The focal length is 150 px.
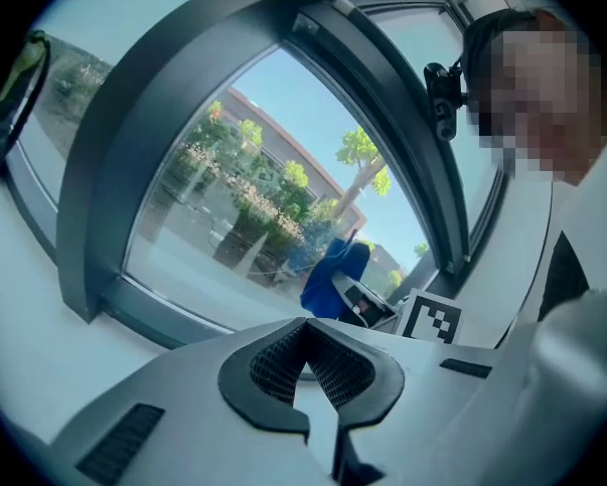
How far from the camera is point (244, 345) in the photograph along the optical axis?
0.066m

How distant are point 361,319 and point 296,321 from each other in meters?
0.115

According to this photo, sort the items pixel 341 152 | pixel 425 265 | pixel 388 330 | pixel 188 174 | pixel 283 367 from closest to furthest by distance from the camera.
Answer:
pixel 283 367
pixel 388 330
pixel 188 174
pixel 341 152
pixel 425 265

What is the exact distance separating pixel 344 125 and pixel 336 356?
375mm

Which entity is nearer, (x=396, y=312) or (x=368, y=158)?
(x=396, y=312)

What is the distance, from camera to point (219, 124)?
0.208m

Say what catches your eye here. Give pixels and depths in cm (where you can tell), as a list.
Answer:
- glass (240, 188)
- cloth (329, 274): 23.5 cm

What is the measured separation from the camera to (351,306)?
0.609ft

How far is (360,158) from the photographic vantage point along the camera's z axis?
0.312 metres

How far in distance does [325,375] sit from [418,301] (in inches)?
4.58

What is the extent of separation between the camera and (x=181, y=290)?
284 mm

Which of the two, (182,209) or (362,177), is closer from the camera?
(182,209)

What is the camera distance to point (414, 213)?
41.1 centimetres

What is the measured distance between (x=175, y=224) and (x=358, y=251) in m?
0.345

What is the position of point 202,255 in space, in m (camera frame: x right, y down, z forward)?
(-0.219, 0.026, 0.296)

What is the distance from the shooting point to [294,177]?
29.9 centimetres

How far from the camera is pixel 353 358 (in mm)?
62

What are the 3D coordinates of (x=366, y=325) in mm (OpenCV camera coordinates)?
(77, 101, 165)
